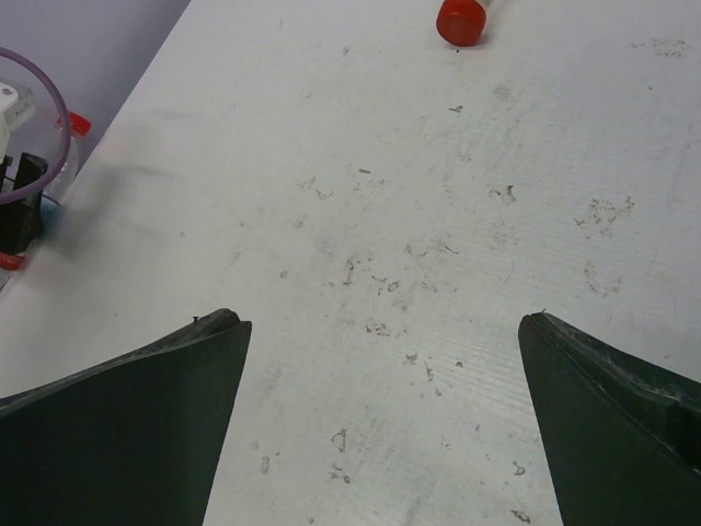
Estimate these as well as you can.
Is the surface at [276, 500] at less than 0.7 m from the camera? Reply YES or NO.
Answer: YES.
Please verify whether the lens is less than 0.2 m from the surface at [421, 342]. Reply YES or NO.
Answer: NO.
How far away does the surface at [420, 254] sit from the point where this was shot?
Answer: 0.349 m.
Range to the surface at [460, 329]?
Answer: 0.312 m.
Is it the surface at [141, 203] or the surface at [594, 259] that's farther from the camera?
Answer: The surface at [141, 203].
